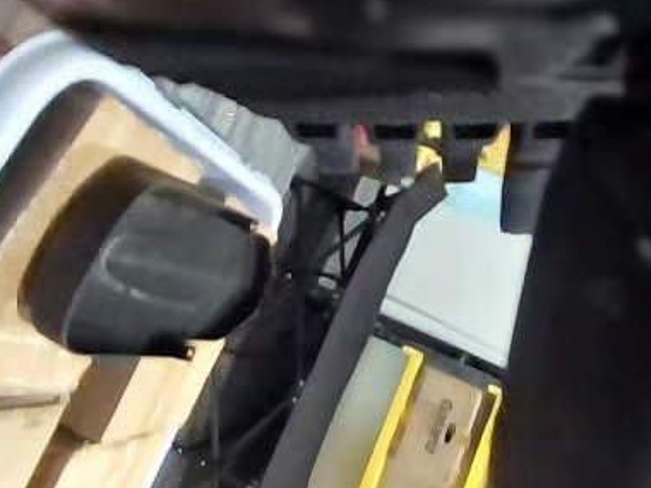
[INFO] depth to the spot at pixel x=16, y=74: 34.9 cm
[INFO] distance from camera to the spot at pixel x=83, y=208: 39.9 cm
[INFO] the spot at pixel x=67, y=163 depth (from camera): 38.9 cm
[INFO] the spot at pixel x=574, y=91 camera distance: 5.4 cm
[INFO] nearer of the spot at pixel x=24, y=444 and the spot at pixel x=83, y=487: The spot at pixel x=24, y=444
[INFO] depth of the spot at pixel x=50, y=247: 39.3 cm
